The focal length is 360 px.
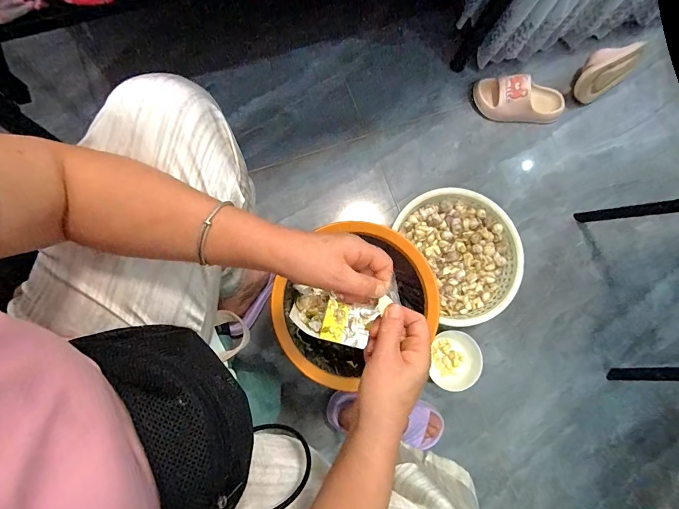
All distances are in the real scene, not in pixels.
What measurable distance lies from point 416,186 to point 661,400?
0.750m

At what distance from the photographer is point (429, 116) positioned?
3.078 ft

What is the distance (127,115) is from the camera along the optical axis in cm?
36.8

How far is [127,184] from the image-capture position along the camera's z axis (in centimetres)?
32.7

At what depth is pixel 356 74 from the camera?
3.097 feet

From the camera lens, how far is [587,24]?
924 millimetres

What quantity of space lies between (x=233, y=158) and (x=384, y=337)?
27.7cm

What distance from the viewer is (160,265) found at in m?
0.404

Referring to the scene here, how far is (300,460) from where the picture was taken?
17.35 inches

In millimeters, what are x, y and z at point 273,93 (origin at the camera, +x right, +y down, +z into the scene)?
(-167, -408, 923)

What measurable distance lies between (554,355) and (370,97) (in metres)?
0.768

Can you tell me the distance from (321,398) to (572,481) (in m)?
0.581

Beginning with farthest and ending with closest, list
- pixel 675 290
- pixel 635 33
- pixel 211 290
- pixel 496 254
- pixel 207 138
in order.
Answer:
pixel 635 33, pixel 675 290, pixel 496 254, pixel 211 290, pixel 207 138

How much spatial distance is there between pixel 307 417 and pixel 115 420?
0.561 meters

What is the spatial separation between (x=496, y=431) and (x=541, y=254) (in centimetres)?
42.9

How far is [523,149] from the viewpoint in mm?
939

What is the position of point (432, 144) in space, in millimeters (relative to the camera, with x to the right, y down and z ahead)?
(236, -279, 926)

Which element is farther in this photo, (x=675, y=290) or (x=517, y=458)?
(x=675, y=290)

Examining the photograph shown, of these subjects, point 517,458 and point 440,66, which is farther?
point 440,66

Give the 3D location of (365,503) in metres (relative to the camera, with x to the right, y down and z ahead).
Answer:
(0.021, 0.204, 0.297)

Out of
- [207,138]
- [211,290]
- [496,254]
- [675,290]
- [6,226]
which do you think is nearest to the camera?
[6,226]

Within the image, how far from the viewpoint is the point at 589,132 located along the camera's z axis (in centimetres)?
96.4
